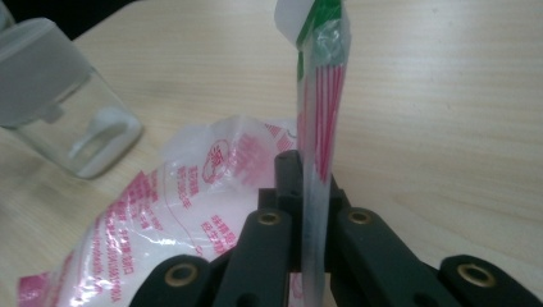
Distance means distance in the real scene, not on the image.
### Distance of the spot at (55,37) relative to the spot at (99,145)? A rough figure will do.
roughly 8 cm

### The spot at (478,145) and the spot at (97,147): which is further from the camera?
the spot at (97,147)

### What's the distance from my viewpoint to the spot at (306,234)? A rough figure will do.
roughly 8 cm

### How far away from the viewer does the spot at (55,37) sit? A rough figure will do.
roughly 19 cm

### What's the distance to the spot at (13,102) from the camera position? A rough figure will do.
roughly 18 cm

